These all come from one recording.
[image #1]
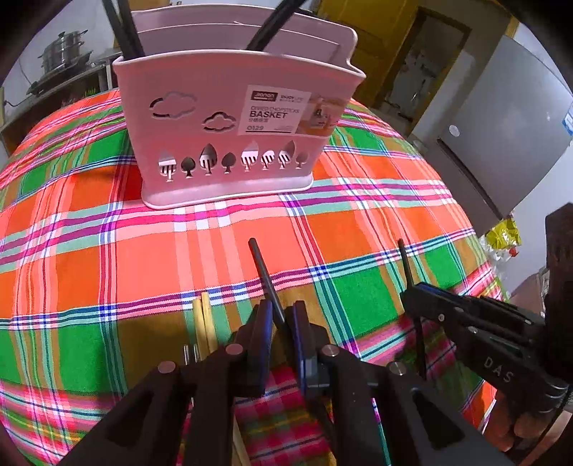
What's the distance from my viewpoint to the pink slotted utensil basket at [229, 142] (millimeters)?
Approximately 123 mm.
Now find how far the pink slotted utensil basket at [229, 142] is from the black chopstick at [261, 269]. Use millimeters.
Somewhere around 82 mm.
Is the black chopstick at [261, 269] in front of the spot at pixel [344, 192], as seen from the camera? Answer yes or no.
Yes.
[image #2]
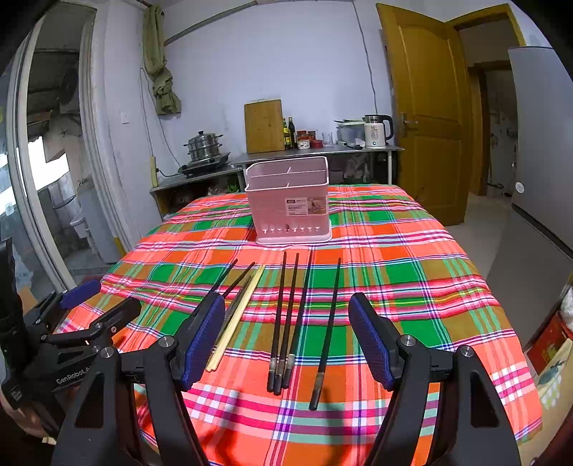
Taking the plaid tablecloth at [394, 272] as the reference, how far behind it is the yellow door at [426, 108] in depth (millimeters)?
The yellow door at [426, 108] is 902 mm farther back.
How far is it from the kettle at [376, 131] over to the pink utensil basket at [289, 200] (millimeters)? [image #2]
About 1240 mm, straight-line.
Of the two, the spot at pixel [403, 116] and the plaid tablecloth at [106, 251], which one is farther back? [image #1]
That would be the spot at pixel [403, 116].
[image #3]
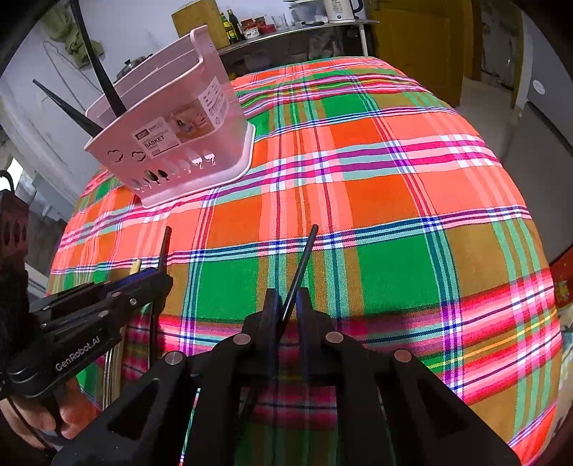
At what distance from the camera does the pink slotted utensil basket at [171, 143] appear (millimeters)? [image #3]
Estimated at 156 mm.
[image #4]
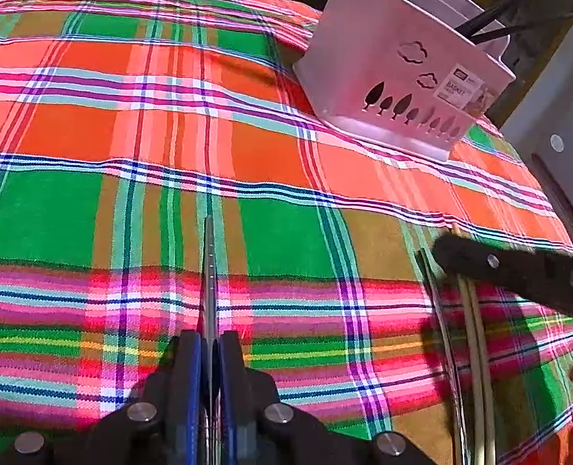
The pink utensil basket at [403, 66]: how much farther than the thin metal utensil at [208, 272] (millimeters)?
Something like 81 mm.
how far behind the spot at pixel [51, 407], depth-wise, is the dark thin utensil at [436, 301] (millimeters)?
Just about 106 mm.
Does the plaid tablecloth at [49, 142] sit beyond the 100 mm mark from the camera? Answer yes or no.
Yes.
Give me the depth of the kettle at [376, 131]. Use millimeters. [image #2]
The kettle at [376, 131] sits about 1242 mm away.
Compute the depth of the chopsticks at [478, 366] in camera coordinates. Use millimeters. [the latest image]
It's 174 mm away.
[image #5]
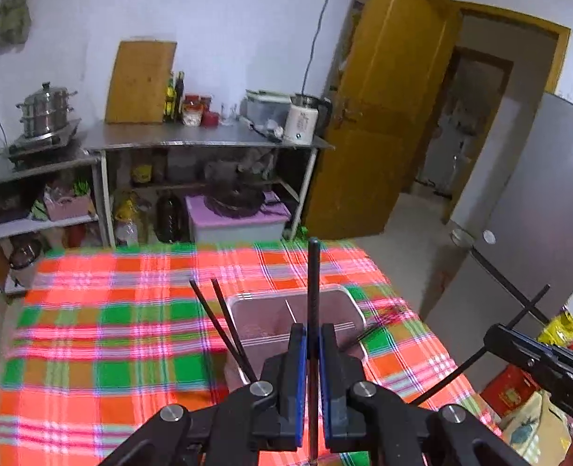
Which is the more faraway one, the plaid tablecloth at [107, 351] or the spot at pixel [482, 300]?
The spot at pixel [482, 300], by depth.
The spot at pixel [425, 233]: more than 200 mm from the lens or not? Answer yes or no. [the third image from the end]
No.
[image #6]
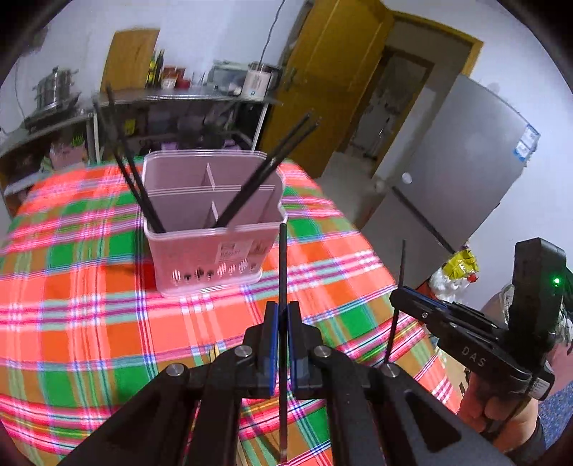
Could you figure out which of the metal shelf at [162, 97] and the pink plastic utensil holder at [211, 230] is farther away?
The metal shelf is further away.
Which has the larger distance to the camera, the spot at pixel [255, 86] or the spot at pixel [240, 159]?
Farther: the spot at pixel [255, 86]
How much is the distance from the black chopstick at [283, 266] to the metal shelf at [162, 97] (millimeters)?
Estimated: 1186 mm.
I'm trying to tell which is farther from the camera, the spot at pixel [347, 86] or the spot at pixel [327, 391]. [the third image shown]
It would be the spot at pixel [347, 86].
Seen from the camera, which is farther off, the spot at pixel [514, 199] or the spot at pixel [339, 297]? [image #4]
That would be the spot at pixel [514, 199].
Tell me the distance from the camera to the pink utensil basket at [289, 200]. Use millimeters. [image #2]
375 mm from the camera.
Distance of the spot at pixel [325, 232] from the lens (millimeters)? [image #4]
It's 183 mm away.
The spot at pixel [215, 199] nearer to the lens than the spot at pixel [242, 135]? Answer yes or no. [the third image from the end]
Yes.
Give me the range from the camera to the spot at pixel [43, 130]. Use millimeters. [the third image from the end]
That's 143 mm.
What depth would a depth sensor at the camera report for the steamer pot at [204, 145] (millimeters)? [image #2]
The steamer pot at [204, 145] sits about 1438 mm away.
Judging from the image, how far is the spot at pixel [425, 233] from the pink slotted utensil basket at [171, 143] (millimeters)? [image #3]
About 202 mm apart.
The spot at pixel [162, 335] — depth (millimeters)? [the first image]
Depth: 102 mm.
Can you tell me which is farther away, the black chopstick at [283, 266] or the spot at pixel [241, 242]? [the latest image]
The spot at pixel [241, 242] lies farther out.
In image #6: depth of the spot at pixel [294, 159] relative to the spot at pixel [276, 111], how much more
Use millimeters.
It's 481 mm farther away.
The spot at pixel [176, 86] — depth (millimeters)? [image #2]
Its depth is about 1433 mm.
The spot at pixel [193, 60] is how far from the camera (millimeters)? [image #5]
The camera is 1290 mm from the spot at pixel [193, 60].
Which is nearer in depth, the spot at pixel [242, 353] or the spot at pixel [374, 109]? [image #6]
The nearer one is the spot at pixel [242, 353].
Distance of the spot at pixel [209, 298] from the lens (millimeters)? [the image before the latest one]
About 470 mm from the camera.
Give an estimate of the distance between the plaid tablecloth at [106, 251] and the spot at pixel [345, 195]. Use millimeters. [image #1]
It comes to 198 mm.
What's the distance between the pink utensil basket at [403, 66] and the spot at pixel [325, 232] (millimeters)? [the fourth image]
I get 135 mm.
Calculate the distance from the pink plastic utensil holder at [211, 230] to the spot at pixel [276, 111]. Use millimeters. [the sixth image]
approx 1459 mm
